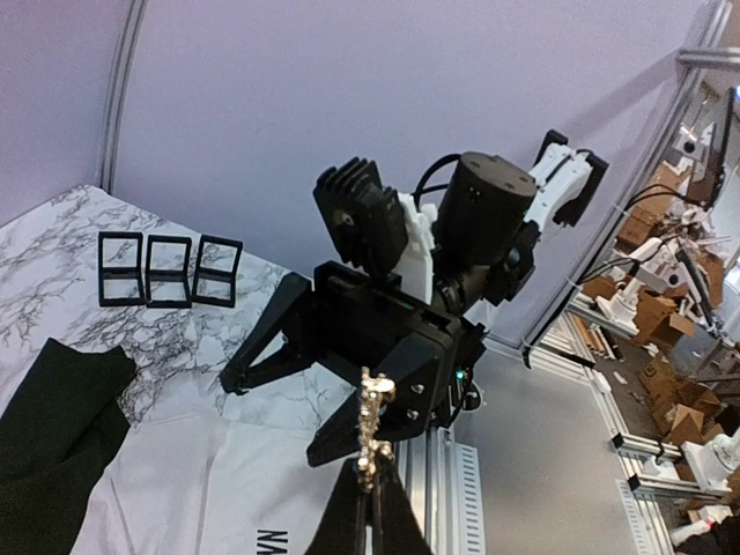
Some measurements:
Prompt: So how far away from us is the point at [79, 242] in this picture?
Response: Approximately 54.5 cm

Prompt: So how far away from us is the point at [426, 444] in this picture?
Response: Approximately 52.1 cm

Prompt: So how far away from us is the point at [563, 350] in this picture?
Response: Approximately 91.9 cm

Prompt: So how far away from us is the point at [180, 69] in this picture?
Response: Approximately 63.8 cm

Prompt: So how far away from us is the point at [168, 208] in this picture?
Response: Approximately 77.9 cm

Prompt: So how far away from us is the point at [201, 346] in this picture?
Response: Approximately 49.7 cm

